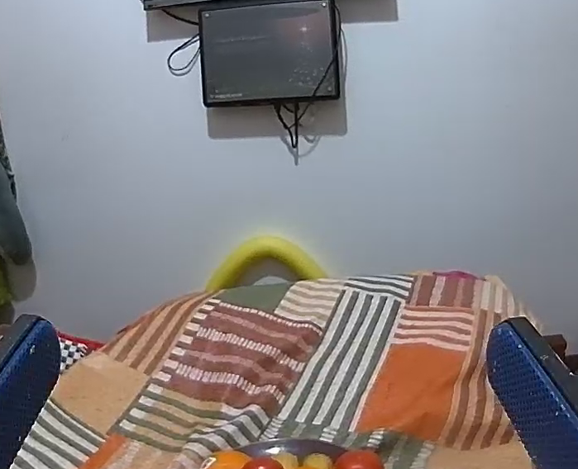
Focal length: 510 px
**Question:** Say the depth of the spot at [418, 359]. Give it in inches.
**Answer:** Looks like 27.3 inches.

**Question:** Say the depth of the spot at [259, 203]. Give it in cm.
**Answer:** 155.6 centimetres or so.

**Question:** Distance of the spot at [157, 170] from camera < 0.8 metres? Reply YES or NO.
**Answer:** NO

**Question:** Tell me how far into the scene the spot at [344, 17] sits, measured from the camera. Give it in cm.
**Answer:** I'd say 138.1 centimetres.

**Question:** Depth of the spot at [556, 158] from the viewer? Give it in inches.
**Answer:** 55.0 inches or so.

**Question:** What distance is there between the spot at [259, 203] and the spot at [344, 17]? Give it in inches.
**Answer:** roughly 24.1 inches

